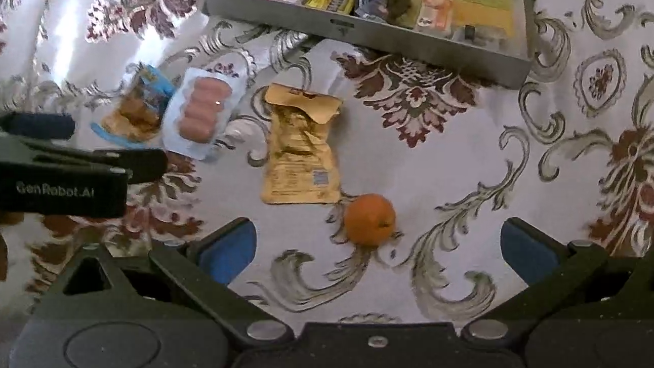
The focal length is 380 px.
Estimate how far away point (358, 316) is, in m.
0.208
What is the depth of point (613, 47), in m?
0.318
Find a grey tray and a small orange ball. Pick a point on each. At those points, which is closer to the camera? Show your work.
Grey tray: pixel (504, 70), depth: about 33.9 cm
Small orange ball: pixel (369, 218), depth: about 25.1 cm
Compare the depths: 25.1 < 33.9
Answer: small orange ball
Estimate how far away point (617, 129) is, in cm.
26.2
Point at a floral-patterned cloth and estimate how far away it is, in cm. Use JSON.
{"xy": [625, 145], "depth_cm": 24.5}
